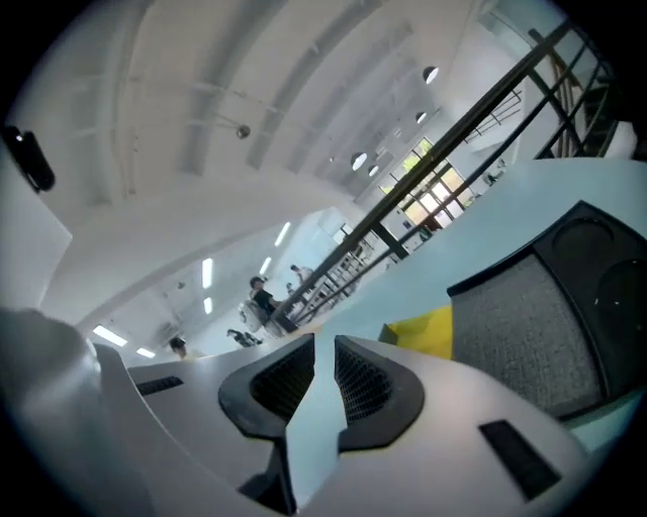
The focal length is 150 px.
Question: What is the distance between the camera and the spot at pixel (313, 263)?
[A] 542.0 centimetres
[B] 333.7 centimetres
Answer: [A] 542.0 centimetres

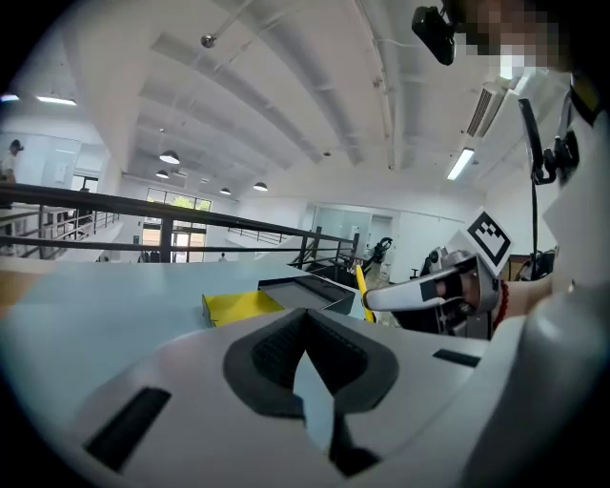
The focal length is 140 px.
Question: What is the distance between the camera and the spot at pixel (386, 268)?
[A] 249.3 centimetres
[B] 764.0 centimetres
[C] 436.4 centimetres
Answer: [C] 436.4 centimetres

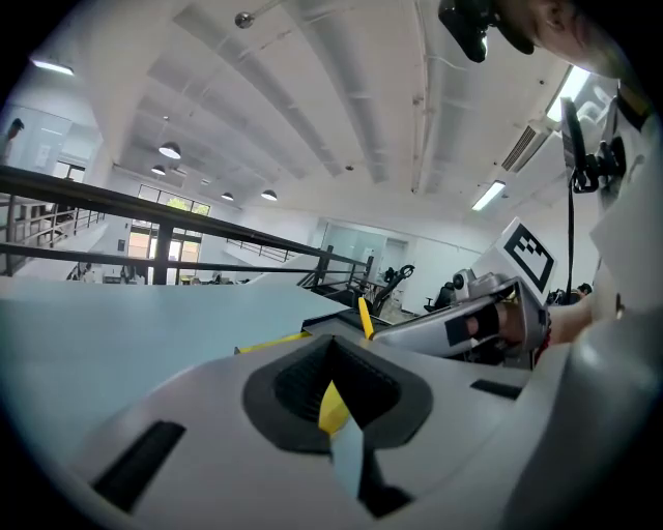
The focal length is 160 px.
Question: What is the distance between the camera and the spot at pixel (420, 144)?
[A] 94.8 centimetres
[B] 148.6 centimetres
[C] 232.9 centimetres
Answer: [C] 232.9 centimetres

